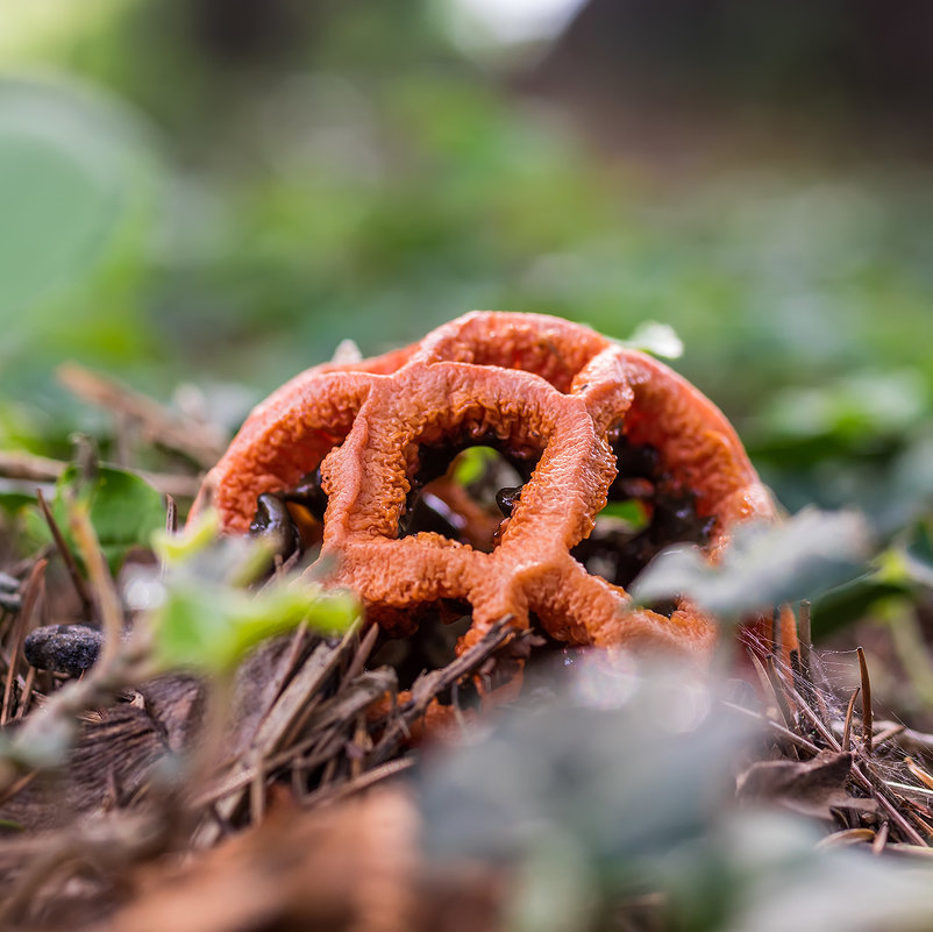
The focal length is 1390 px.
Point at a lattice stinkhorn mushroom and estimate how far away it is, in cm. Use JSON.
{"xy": [543, 433], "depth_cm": 22.0}
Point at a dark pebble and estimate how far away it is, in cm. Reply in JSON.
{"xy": [63, 648], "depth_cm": 22.3}
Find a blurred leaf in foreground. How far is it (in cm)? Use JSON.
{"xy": [761, 564], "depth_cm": 18.4}
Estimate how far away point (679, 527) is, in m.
0.242
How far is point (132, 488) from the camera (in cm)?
25.9
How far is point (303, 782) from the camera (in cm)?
19.6
